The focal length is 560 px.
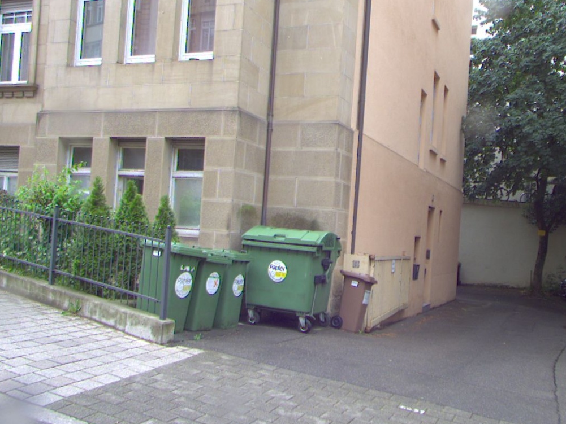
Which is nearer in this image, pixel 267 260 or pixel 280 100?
pixel 267 260

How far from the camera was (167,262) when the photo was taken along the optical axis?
20.6ft

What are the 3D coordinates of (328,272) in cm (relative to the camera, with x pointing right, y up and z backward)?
(70, -87, -828)

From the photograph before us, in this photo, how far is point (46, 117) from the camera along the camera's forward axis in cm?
1028

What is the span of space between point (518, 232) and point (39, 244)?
2257cm

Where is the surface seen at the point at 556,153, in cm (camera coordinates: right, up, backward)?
(920, 190, -1798)

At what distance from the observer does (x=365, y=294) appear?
8739 millimetres

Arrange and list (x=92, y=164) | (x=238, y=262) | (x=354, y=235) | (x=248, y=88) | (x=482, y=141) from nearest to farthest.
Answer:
(x=238, y=262) → (x=248, y=88) → (x=354, y=235) → (x=92, y=164) → (x=482, y=141)

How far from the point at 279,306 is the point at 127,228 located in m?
2.35

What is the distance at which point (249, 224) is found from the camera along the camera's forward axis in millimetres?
9060

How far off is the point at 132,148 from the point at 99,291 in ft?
10.7

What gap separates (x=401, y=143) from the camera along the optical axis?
40.6 ft

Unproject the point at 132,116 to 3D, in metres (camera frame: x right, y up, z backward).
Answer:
(-2.44, 1.51, -9.49)

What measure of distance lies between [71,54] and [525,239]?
21701mm

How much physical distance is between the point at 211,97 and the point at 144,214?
2.37 metres

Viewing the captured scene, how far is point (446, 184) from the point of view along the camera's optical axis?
16834mm

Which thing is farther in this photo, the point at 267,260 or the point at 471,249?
the point at 471,249

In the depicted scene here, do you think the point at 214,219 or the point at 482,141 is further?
the point at 482,141

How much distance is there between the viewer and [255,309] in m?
8.38

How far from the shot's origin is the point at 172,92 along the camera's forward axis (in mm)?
9215

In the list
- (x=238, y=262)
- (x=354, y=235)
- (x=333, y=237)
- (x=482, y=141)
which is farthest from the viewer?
(x=482, y=141)

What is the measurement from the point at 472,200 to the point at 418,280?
353 inches

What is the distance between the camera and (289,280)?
8.07m
